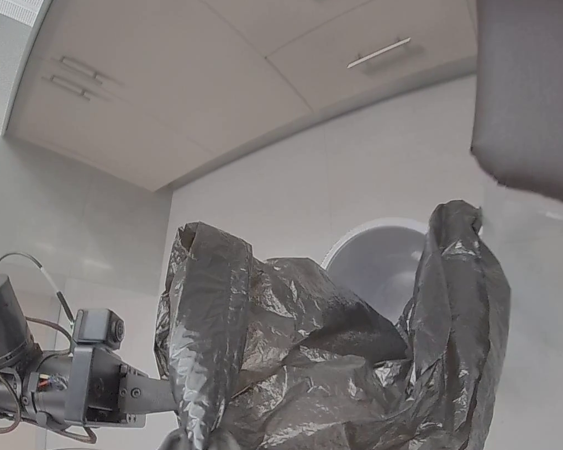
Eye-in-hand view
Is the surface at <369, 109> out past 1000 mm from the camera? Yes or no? No
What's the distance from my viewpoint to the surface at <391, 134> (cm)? About 79.3 cm
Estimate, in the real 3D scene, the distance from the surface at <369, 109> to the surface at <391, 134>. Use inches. About 4.6 in
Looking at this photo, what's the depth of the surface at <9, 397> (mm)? About 129 mm
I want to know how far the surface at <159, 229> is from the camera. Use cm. About 120.8 cm
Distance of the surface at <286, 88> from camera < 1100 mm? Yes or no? Yes
